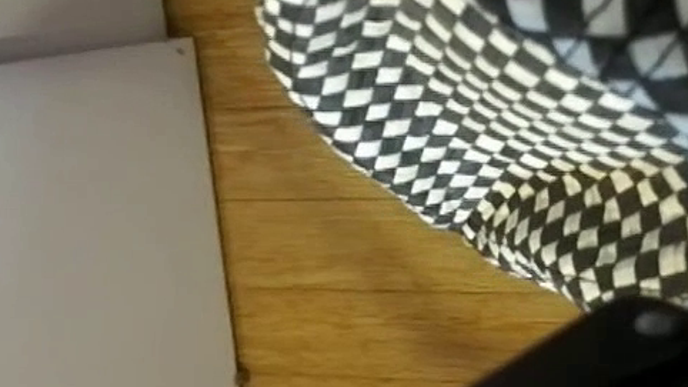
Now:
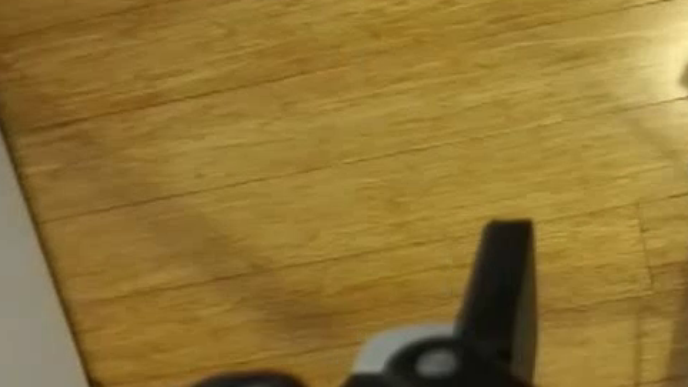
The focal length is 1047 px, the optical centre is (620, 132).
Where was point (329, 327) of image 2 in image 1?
[479, 360]
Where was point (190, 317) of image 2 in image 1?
[344, 323]
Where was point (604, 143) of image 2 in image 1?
out of view
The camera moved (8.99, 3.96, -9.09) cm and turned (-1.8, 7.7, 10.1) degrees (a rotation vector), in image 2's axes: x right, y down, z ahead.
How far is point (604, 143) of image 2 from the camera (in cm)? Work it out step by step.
Match in image 1: out of view, so can't triangulate
Depth by eye ≈ 153.2 cm
